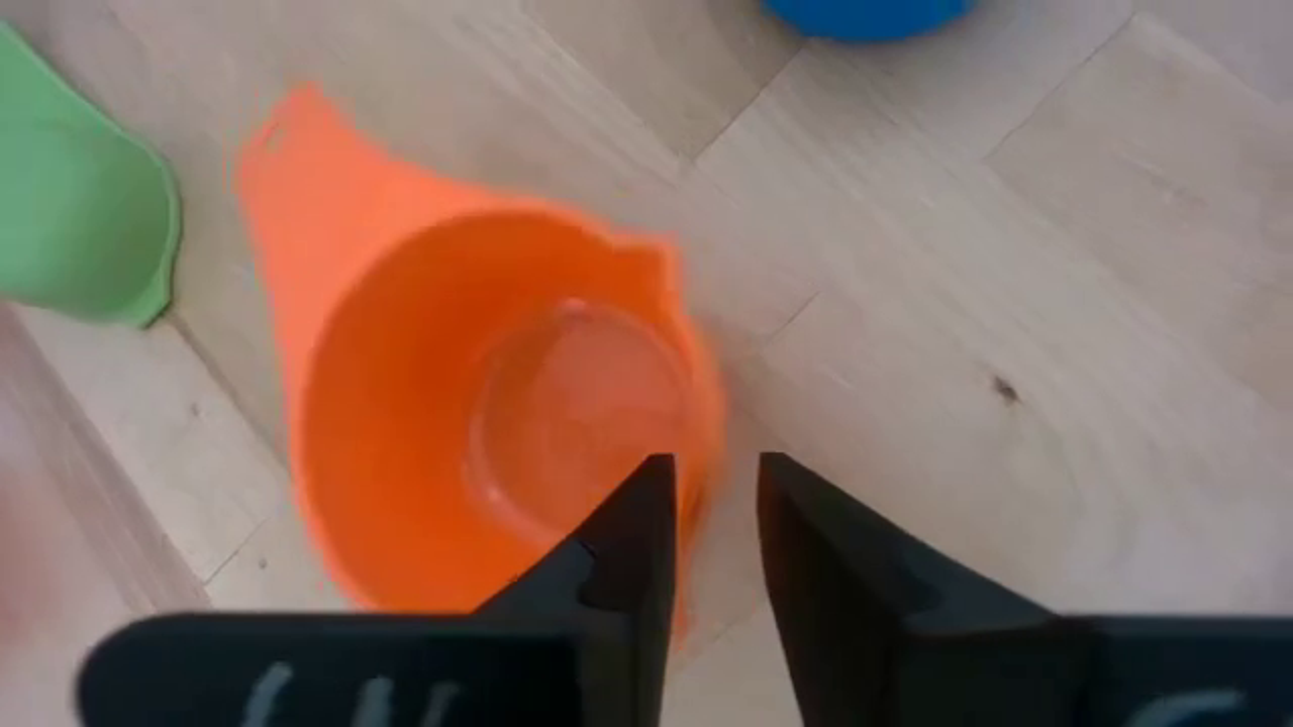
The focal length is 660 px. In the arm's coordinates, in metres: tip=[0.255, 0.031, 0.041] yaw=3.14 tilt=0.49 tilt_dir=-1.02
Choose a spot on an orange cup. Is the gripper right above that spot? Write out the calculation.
Orange cup: pixel (495, 360)
Spot straight below the gripper: (749, 452)
Error right in the picture ≈ -0.060 m
Error up in the picture ≈ 0.022 m
Picture right, in the arm's axes = (cos(yaw), sin(yaw)) = (cos(3.14), sin(3.14)) = (-1.000, 0.002)
Picture up, in the arm's axes = (-sin(yaw), cos(yaw)) = (-0.002, -1.000)
Move = error right * picture right + error up * picture up = -0.060 * (-1.000, 0.002) + 0.022 * (-0.002, -1.000) = (0.060, -0.022) m
Target = tip + move = (0.255, 0.031) + (0.060, -0.022) = (0.315, 0.009) m
Length of the move = sqrt(0.060^2 + (-0.022)^2) = 0.064 m
Lined up (within 0.02 m)? 0.064 >= 0.02, so no
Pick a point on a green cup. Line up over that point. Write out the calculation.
Green cup: pixel (87, 182)
Spot straight below the gripper: (749, 452)
Error right in the picture ≈ -0.183 m
Error up in the picture ≈ 0.074 m
Picture right, in the arm's axes = (cos(yaw), sin(yaw)) = (cos(3.14), sin(3.14)) = (-1.000, 0.002)
Picture up, in the arm's axes = (-sin(yaw), cos(yaw)) = (-0.002, -1.000)
Move = error right * picture right + error up * picture up = -0.183 * (-1.000, 0.002) + 0.074 * (-0.002, -1.000) = (0.183, -0.074) m
Target = tip + move = (0.255, 0.031) + (0.183, -0.074) = (0.438, -0.043) m
Length of the move = sqrt(0.183^2 + (-0.074)^2) = 0.197 m
Already lined up (within 0.02 m)? 0.197 >= 0.02, so no
